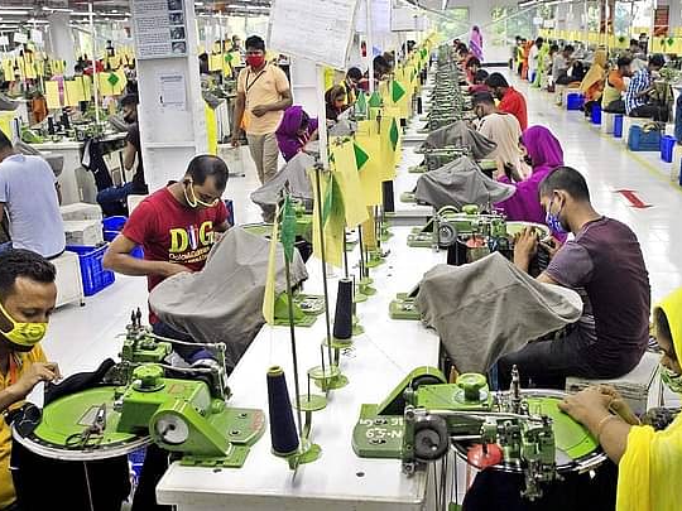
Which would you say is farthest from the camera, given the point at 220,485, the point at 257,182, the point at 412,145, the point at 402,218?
the point at 257,182

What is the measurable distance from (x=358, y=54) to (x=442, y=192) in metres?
8.54

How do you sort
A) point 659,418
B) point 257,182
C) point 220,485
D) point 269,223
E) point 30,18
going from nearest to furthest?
point 220,485
point 659,418
point 269,223
point 257,182
point 30,18

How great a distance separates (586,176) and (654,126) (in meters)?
2.13

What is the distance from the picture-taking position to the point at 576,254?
122 inches

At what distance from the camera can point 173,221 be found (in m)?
3.77

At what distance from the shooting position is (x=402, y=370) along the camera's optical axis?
2602 mm

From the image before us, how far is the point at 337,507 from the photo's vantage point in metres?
1.91

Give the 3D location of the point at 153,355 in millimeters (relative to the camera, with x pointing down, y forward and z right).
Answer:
(283, 2327, -532)

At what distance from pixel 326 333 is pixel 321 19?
107 centimetres

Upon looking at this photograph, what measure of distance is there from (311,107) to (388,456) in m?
8.65

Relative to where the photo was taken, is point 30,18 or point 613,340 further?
point 30,18

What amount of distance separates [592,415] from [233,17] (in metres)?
28.5

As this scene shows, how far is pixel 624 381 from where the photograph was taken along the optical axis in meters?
3.25

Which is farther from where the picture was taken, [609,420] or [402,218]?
[402,218]

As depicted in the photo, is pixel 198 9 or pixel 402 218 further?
pixel 198 9

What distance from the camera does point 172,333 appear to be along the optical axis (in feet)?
10.3

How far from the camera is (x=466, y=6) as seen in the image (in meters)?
25.2

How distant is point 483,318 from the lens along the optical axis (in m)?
2.77

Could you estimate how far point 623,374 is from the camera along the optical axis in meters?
3.30

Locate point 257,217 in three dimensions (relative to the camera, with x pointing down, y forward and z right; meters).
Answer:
(-0.38, 8.15, -0.84)

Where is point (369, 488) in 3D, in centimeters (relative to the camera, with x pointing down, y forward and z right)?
(55, 191, 7)

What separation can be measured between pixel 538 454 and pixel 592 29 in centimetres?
2896
